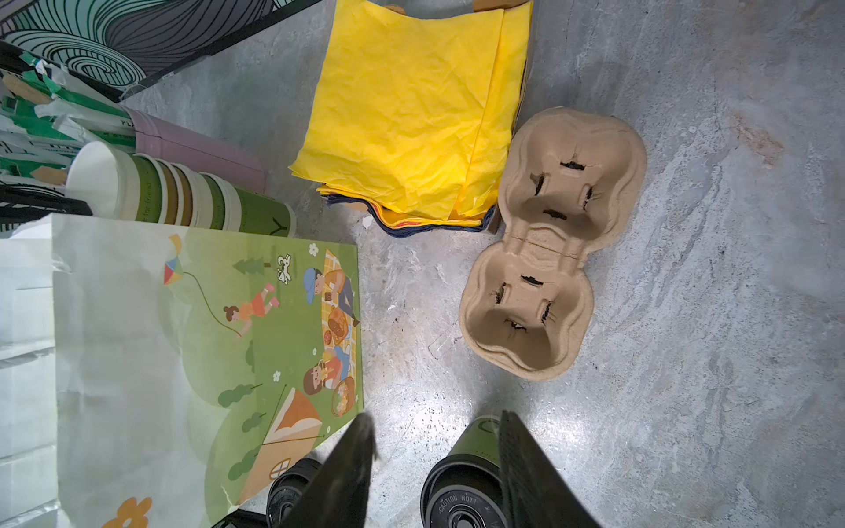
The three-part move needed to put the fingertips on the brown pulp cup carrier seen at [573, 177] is 5.3 in to the right, 1.1 in up and 8.9 in forward.
